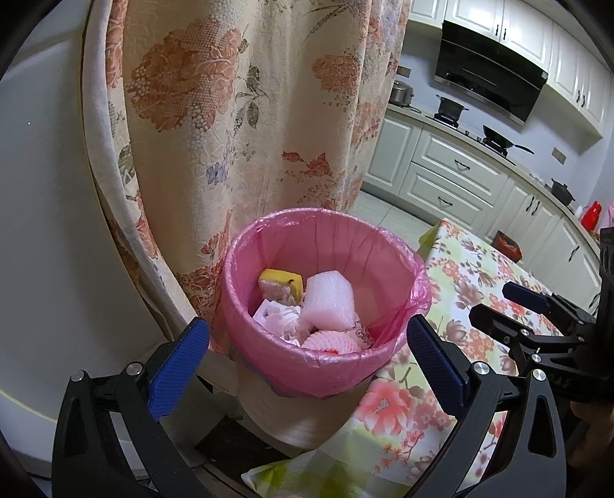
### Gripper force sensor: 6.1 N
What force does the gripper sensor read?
6.1 N

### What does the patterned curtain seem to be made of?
It seems to be made of fabric.

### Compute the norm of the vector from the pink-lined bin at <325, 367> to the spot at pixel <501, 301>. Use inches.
17.3

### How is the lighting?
Bright and fairly even

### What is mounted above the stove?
A black range hood

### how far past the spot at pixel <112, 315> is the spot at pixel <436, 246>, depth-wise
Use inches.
12.2

